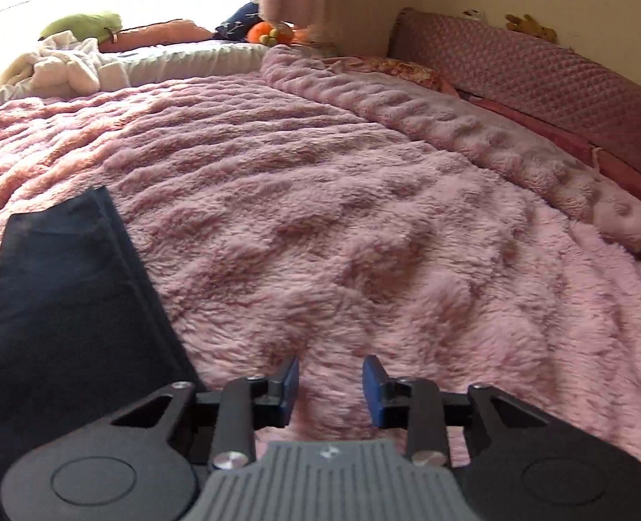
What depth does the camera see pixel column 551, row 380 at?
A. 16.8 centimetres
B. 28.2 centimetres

A

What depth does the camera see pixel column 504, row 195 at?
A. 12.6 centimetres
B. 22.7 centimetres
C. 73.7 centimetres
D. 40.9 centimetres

D

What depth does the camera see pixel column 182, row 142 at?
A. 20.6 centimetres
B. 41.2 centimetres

B

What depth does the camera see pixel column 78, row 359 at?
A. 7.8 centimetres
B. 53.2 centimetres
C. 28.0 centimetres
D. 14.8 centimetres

D

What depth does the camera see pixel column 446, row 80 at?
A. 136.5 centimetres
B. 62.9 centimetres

A

